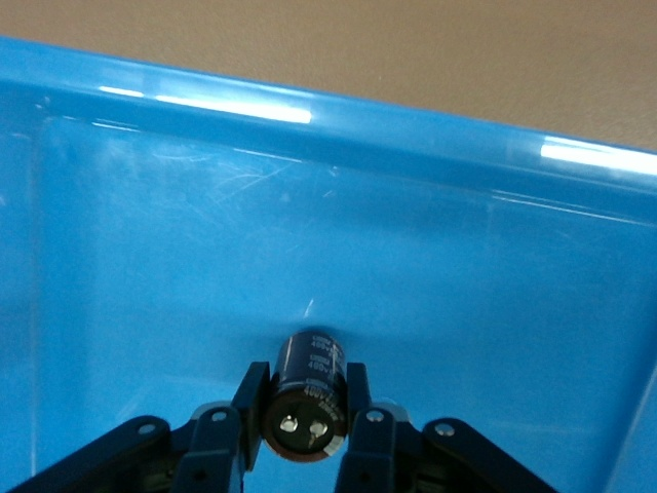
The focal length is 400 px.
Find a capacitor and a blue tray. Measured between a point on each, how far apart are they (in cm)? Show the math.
Capacitor: at (304, 420), depth ≈ 13.4 cm
Blue tray: at (192, 216), depth ≈ 17.6 cm
Offset in the image plane ≈ 9.0 cm
Depth offset = 17.6 - 13.4 = 4.2 cm
Total distance = sqrt(offset in the image plane^2 + depth offset^2) = sqrt(9.0^2 + 4.2^2) = 9.9 cm
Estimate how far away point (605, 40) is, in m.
0.154
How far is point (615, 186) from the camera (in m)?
0.139
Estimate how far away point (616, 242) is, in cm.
16.9
